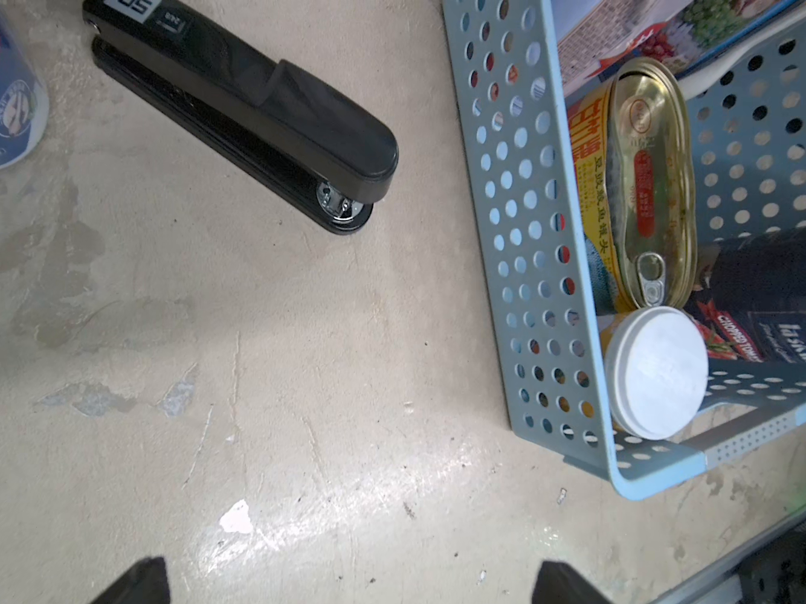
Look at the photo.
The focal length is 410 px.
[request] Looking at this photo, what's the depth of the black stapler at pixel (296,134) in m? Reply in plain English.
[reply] The z-distance from the camera to the black stapler is 0.17 metres.
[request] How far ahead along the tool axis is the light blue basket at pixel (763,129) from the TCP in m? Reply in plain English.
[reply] Along where the gripper points, the separation between its tips and the light blue basket is 0.24 metres.
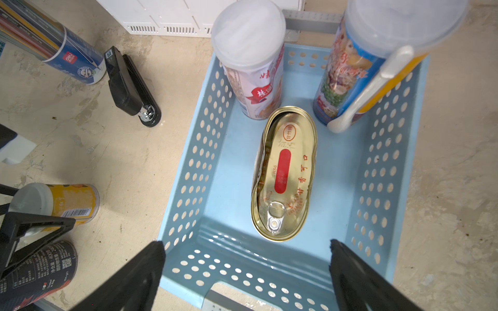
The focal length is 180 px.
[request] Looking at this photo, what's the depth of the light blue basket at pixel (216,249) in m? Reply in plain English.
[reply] The z-distance from the camera to the light blue basket is 0.24 metres.
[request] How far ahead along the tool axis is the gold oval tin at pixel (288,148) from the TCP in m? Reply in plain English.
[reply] Along where the gripper points, the separation between its tips and the gold oval tin is 0.13 metres.
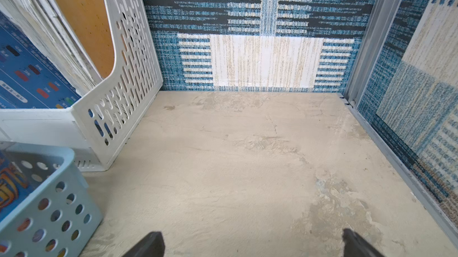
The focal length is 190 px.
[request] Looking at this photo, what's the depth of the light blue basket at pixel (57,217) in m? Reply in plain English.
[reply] The z-distance from the camera to the light blue basket is 0.16 metres.
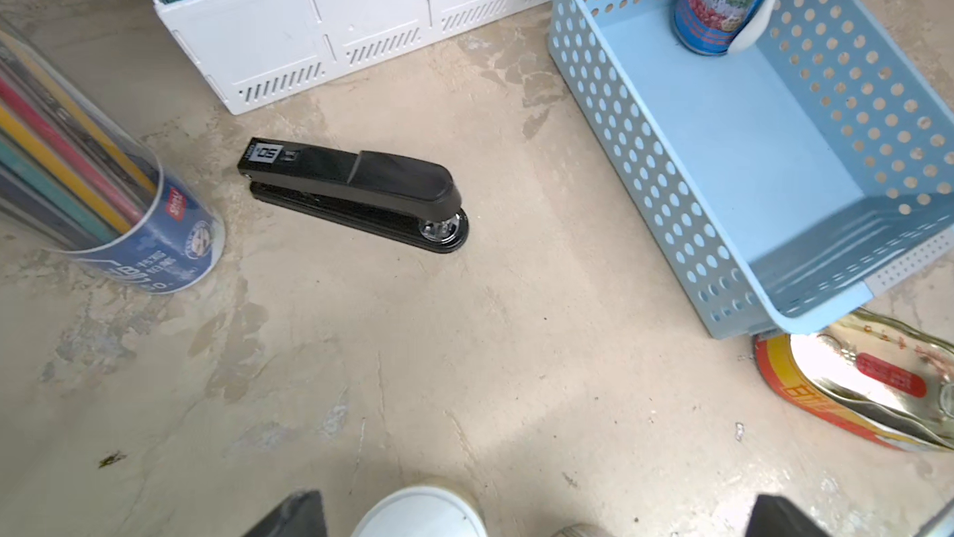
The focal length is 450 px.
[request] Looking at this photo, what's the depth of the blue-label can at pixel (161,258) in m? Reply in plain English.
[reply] The z-distance from the camera to the blue-label can at pixel (161,258) is 0.26 metres.
